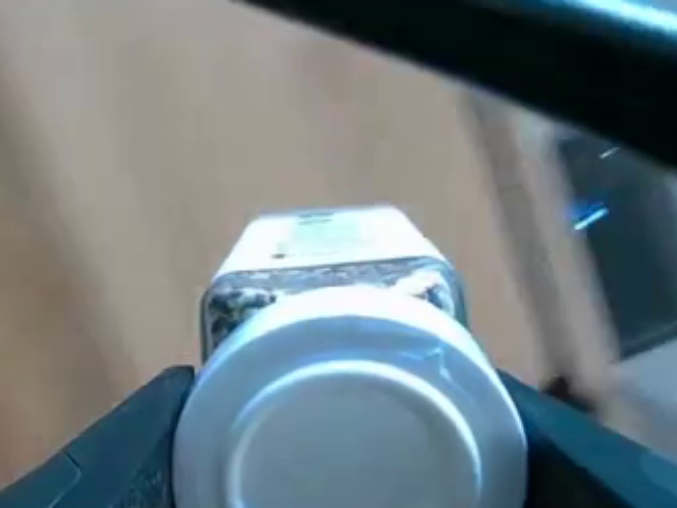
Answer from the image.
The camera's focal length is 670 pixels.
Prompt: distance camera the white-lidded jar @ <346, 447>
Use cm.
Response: ~8.1 centimetres.

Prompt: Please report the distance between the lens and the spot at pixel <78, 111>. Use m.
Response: ~0.293 metres.

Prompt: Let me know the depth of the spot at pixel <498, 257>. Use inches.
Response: ~13.0 inches.

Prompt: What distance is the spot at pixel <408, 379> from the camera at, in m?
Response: ~0.080 metres.

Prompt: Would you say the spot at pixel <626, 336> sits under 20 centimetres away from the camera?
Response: No.

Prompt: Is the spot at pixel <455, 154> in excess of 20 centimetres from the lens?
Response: Yes.

